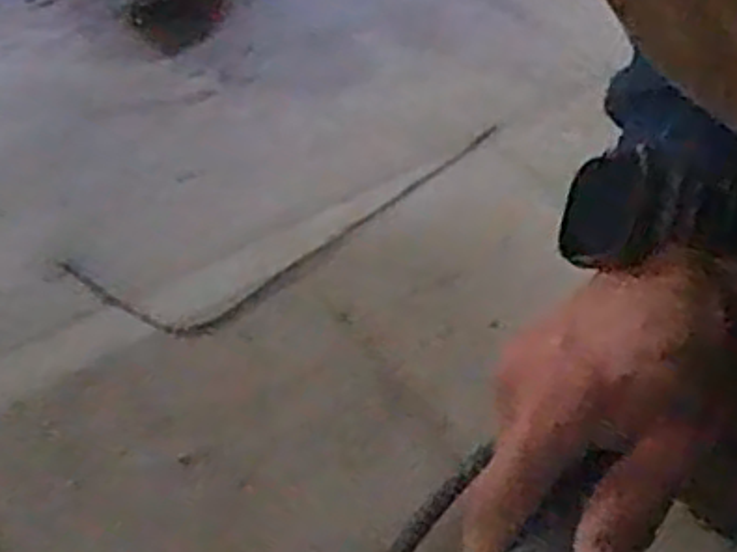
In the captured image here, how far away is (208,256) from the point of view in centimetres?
60.5

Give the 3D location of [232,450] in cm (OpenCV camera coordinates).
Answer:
(-6.3, 8.1, 50.1)

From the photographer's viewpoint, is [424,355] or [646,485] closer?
[646,485]

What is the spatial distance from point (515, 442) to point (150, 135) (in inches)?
16.69

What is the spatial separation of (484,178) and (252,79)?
192 mm

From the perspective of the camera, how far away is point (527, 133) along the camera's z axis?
0.646 m

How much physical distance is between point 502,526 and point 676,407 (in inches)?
2.59

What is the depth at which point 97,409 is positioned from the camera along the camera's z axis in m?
0.530

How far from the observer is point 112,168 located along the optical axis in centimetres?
66.4

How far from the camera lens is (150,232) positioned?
62.1 centimetres

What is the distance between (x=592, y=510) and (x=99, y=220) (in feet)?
1.294

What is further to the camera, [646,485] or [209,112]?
[209,112]

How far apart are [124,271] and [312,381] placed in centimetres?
14.1

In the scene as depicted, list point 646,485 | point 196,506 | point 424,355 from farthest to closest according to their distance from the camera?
point 424,355 > point 196,506 > point 646,485

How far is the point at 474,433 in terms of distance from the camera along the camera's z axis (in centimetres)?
48.2

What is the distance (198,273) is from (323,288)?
7.2 cm

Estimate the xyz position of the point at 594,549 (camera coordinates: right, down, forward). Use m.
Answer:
(0.069, 0.083, 0.323)

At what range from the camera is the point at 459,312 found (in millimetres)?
550

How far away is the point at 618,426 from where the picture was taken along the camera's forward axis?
328mm

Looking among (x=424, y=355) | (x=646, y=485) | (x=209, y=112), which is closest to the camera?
(x=646, y=485)

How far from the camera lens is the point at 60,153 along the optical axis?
27.17 inches

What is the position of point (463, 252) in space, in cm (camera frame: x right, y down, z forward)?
(5.2, -1.3, 58.6)
